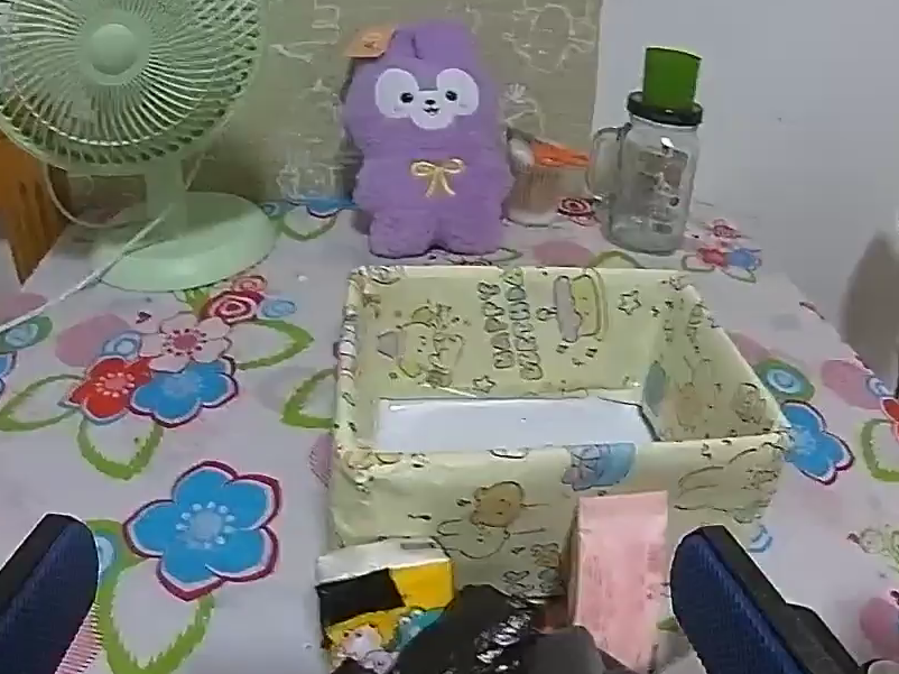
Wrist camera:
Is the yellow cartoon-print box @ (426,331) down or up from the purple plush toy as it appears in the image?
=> down
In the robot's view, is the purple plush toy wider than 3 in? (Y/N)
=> Y
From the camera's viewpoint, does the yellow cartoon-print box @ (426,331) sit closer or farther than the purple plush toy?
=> closer
